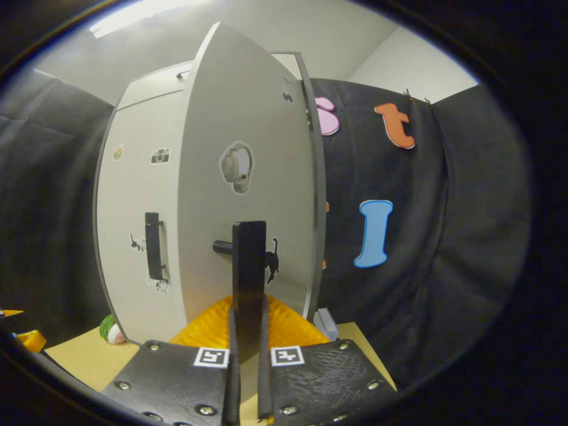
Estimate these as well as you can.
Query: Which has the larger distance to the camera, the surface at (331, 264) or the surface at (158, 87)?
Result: The surface at (331, 264) is further away.
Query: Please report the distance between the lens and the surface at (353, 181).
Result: The depth is 698 millimetres.
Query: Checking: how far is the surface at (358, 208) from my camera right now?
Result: It's about 700 millimetres away.
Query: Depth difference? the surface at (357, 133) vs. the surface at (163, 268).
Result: Estimated 406 millimetres.
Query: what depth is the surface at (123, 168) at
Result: Somewhere near 299 millimetres.
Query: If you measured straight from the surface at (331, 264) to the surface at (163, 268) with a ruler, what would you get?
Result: ~614 millimetres
